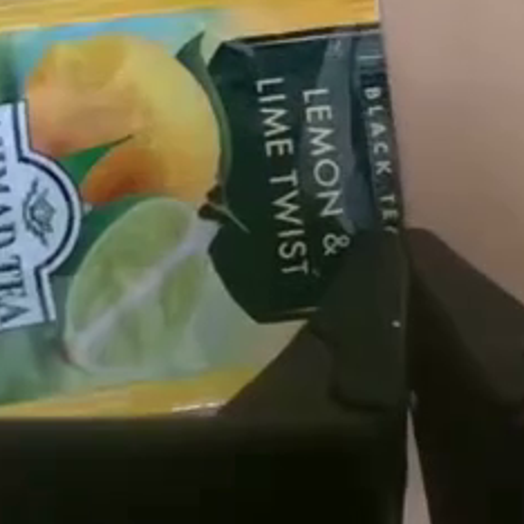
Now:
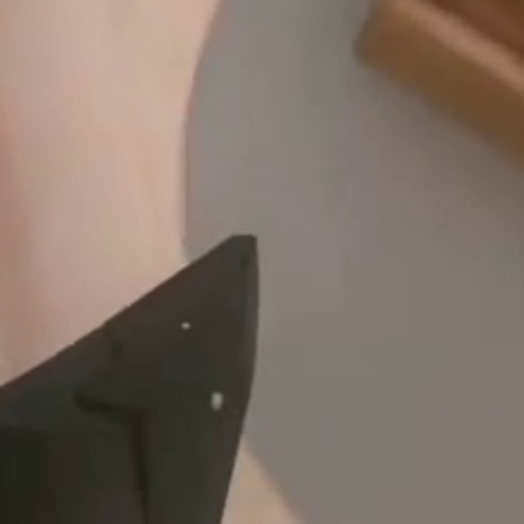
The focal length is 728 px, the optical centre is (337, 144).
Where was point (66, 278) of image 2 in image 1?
out of view
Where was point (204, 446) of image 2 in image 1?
on the gripper
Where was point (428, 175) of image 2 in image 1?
out of view
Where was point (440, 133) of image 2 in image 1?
out of view
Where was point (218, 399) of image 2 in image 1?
on the gripper
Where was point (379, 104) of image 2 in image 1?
out of view
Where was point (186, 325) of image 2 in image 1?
on the gripper
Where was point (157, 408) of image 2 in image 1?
on the gripper
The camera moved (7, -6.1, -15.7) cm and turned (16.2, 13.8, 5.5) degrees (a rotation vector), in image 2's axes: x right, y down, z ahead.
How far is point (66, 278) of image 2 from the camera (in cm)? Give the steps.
Match in image 1: out of view, so can't triangulate
Depth ≈ 25.0 cm
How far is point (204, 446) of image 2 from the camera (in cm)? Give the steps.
Match in image 1: it moves with the camera, so can't triangulate
Depth ≈ 7.6 cm
